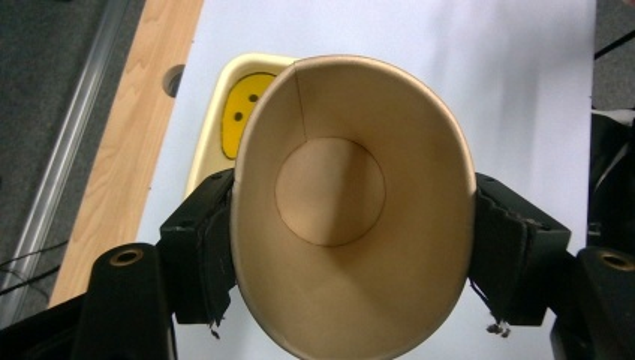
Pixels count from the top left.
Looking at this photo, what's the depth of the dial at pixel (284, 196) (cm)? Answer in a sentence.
I can't answer that: there isn't a dial in the photo.

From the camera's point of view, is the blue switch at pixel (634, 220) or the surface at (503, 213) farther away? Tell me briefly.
There isn't a blue switch in this view.

Point to the cup.
(352, 203)

